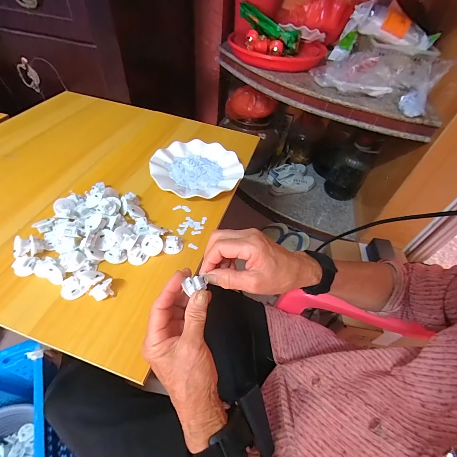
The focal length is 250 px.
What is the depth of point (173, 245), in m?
0.40
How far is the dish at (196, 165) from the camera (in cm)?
53.9
